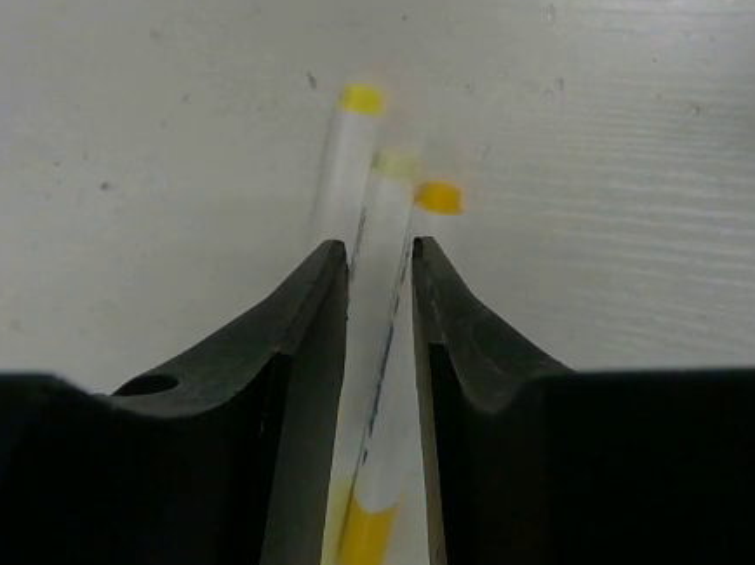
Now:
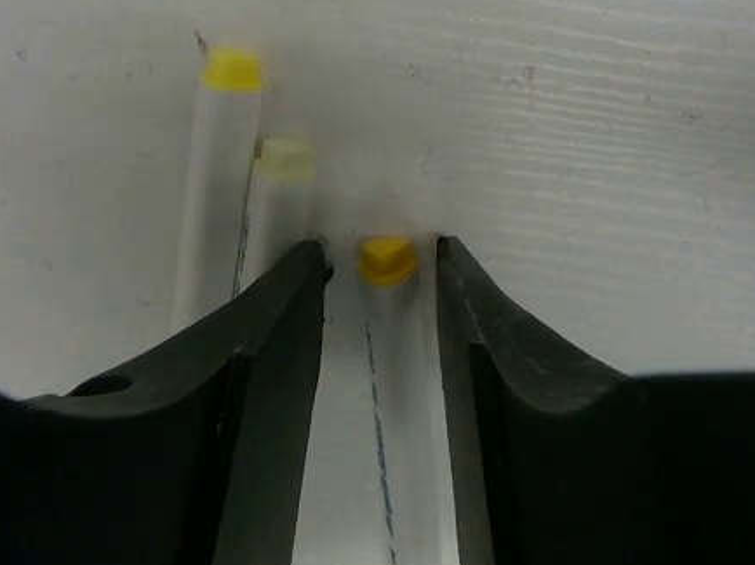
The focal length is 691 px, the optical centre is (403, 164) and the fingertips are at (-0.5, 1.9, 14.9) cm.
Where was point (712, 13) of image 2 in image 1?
[701, 25]
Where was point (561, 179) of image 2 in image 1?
[592, 169]
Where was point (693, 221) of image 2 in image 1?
[710, 198]
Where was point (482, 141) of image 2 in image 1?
[526, 141]
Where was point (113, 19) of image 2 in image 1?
[250, 68]
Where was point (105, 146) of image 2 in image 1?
[244, 163]
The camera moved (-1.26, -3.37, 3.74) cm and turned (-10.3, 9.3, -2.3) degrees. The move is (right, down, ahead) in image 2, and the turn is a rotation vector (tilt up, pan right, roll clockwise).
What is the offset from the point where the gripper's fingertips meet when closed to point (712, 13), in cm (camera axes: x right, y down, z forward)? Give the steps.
Match in image 1: (701, 25)
Lens distortion: small
Without the rotation = (701, 25) rotated by (10.3, -9.3, 2.3) degrees = (595, -89)
Shift in x = 595 - 712 = -117 px
Pixels from centre = 595 - 403 = 192 px
Depth = (focal length · move right - pixels from centre · move ahead) / shift = (691 · (-1.26) - 192 · 3.74) / (-117) = (-870.66 - 718.08) / (-117) = -1588.74 / (-117) = 13.6 cm
Right of the camera = (x - centre x) · depth / focal length = (712 - 403) · 13.6 / 691 = 6.1 cm
Down from the camera = (y - centre y) · depth / focal length = (13 - 164) · 13.6 / 691 = -3.0 cm
Offset = (right, down, depth) - fingertips = (6.1, -3.0, 13.6) - (-0.5, 1.9, 14.9) = (6.6, -4.9, -1.3) cm
Would the fingertips close on that exact spot? no
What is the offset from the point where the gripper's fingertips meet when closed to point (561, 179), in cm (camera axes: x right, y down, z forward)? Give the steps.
Match in image 1: (592, 169)
Lens distortion: small
Without the rotation = (592, 169) rotated by (10.3, -9.3, 2.3) degrees = (479, 50)
Shift in y = 50 - 179 = -129 px
Pixels from centre = 50 - 164 = -114 px
Depth = (focal length · move down - pixels from centre · move ahead) / shift = (691 · (-3.37) - (-114) · 3.74) / (-129) = (-2328.67 - (-426.36)) / (-129) = -1902.31 / (-129) = 14.7 cm
Right of the camera = (x - centre x) · depth / focal length = (561 - 403) · 14.7 / 691 = 3.4 cm
Down from the camera = (y - centre y) · depth / focal length = (179 - 164) · 14.7 / 691 = 0.3 cm
Offset = (right, down, depth) - fingertips = (3.4, 0.3, 14.7) - (-0.5, 1.9, 14.9) = (3.9, -1.6, -0.2) cm
Would the fingertips close on that exact spot? maybe
